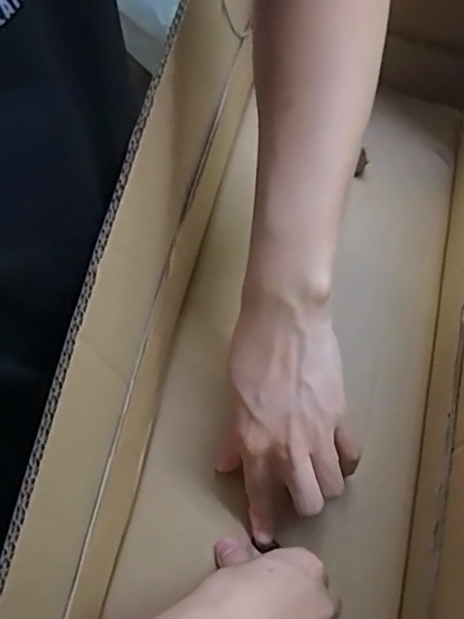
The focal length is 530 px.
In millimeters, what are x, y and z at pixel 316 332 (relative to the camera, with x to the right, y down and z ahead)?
(52, 17, 317)

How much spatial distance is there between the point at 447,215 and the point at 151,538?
0.360m

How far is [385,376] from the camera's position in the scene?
404 millimetres

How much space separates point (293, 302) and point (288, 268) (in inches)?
0.76

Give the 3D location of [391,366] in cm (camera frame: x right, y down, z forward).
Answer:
(12.9, 4.8, 40.9)

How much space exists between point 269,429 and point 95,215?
15.3cm

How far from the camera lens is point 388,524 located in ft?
1.152

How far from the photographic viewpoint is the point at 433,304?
1.412 ft

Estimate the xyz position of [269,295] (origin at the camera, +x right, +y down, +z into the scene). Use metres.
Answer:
(0.024, -0.005, 0.313)

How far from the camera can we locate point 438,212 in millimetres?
473

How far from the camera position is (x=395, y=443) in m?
0.376

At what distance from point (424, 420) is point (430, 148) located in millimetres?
257

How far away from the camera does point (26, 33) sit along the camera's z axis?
0.245m

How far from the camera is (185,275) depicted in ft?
1.417

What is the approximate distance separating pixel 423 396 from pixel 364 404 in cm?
4.6

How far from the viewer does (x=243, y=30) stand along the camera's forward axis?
1.619 feet

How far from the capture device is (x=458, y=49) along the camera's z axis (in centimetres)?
49.7

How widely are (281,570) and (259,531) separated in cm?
7.2
